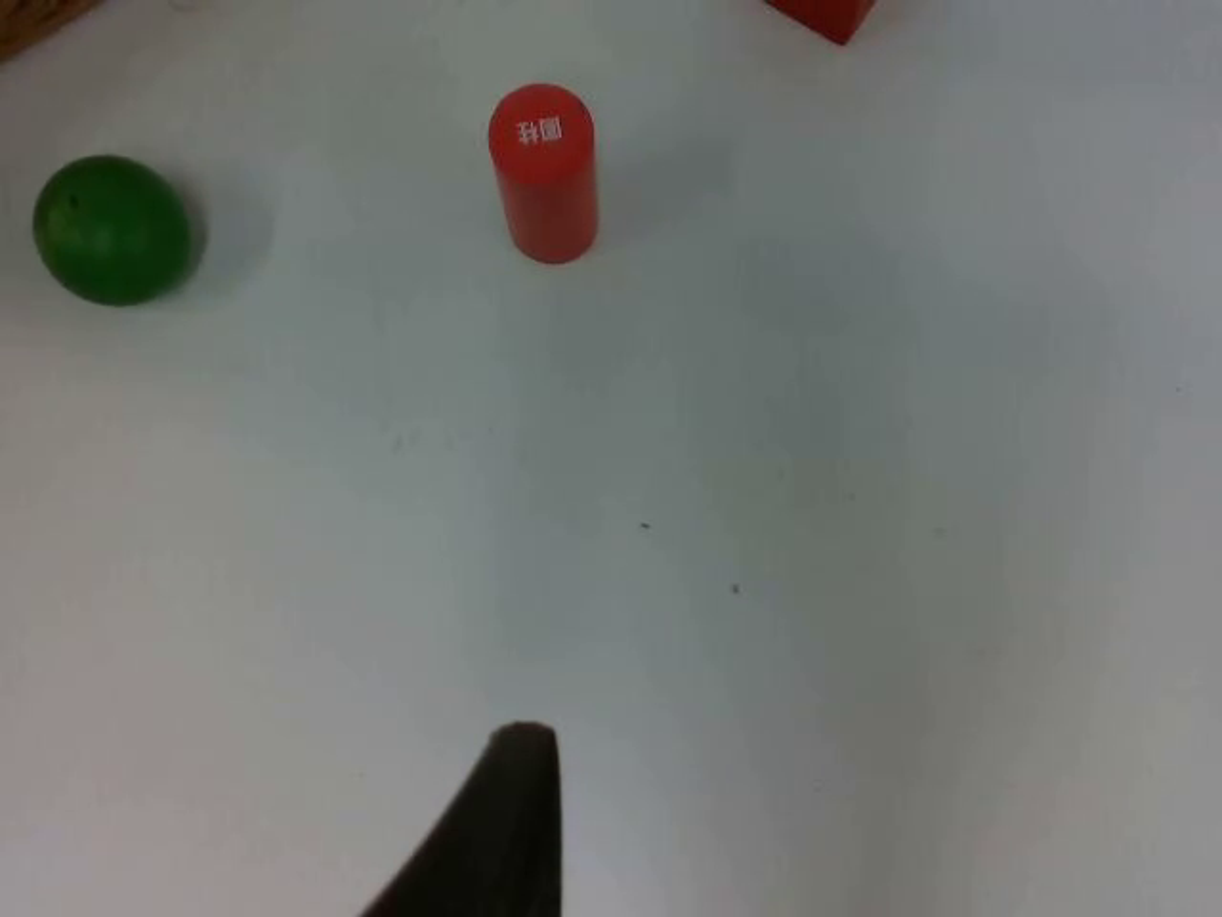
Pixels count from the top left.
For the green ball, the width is 1.7 inches.
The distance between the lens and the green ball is 13.4 inches.
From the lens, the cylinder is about 12.5 inches away.
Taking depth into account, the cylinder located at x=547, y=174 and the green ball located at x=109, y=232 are 5.1 inches apart.
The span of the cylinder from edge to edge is 1.1 inches.
